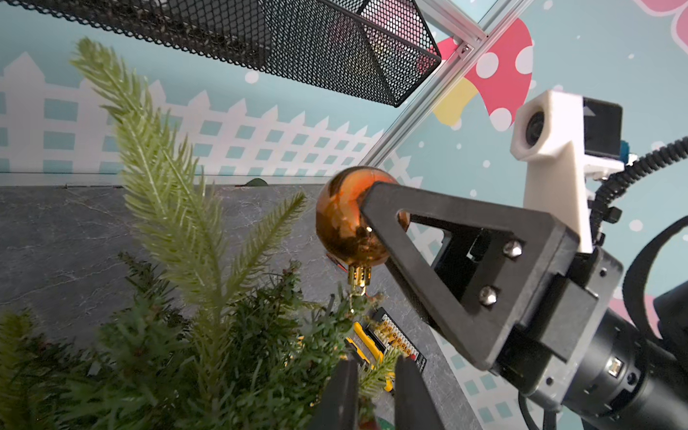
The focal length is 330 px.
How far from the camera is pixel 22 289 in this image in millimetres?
392

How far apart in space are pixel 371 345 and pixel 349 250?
504 mm

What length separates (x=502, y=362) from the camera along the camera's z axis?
13.8 cm

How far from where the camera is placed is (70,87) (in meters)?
0.40

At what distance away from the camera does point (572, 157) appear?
0.16 metres

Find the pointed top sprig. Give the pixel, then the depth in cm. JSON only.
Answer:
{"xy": [144, 145], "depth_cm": 13.1}

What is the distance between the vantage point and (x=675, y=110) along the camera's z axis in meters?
0.45

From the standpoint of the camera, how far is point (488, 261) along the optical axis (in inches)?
5.53

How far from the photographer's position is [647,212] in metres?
0.48

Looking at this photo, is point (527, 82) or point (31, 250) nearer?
point (31, 250)

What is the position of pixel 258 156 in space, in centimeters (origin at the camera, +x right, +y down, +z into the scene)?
(-15.6, -10.0, 62.6)

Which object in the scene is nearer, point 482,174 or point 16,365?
point 16,365

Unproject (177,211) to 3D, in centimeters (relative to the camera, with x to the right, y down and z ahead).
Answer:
(-6.6, -0.1, 13.8)

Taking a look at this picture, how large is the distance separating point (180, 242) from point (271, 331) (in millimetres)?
57

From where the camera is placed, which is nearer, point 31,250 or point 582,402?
point 582,402

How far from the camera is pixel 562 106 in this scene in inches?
6.55

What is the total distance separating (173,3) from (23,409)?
20.6cm

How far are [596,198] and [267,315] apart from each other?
0.18 meters
